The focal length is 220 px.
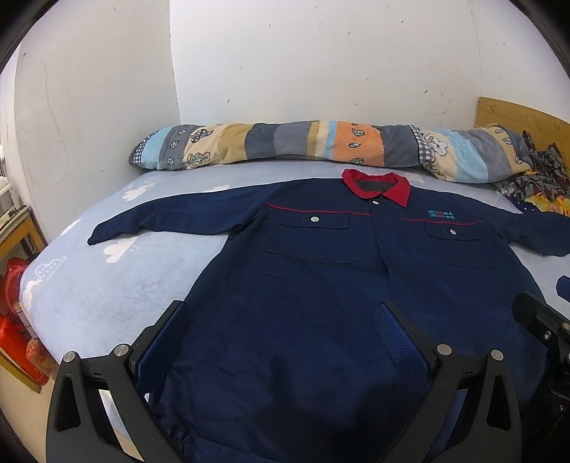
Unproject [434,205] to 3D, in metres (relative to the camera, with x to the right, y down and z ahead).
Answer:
(0.310, -0.069, 0.375)

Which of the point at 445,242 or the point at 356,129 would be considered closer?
the point at 445,242

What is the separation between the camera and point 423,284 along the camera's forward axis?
21.7cm

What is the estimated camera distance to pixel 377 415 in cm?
11.6

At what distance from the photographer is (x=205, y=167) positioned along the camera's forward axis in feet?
2.449

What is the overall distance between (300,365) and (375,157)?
0.624 m

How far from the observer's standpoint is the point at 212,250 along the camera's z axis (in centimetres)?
34.7

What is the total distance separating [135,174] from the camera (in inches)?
32.08

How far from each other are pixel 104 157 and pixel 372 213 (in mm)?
954

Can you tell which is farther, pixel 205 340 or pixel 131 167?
pixel 131 167

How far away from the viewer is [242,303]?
0.749 feet

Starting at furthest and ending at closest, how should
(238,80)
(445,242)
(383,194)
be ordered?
(238,80), (383,194), (445,242)

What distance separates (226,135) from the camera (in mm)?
699

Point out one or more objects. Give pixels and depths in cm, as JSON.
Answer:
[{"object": "navy jacket", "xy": [320, 285], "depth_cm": 23.7}, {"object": "bed", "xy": [107, 292], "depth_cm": 27.2}]

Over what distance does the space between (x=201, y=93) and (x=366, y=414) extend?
4.536 feet

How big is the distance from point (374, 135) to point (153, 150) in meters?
0.830

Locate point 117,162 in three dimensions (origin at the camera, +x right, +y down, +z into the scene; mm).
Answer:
(-702, -324, 694)

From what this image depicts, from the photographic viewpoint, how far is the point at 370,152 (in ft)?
1.966
